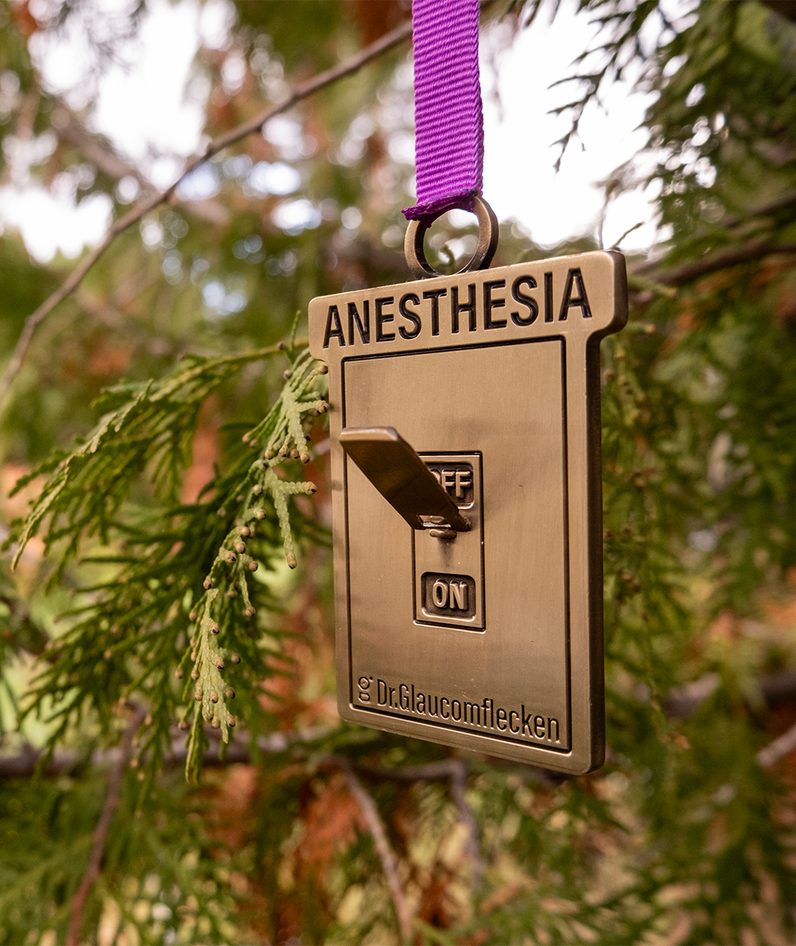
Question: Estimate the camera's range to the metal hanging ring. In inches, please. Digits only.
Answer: 6.4

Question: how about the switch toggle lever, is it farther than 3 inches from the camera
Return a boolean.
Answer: true

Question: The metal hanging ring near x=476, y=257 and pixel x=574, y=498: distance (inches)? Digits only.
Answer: 1.8

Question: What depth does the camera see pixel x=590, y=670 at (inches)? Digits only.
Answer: 5.8

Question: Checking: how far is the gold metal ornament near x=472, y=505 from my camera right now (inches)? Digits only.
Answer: 6.2

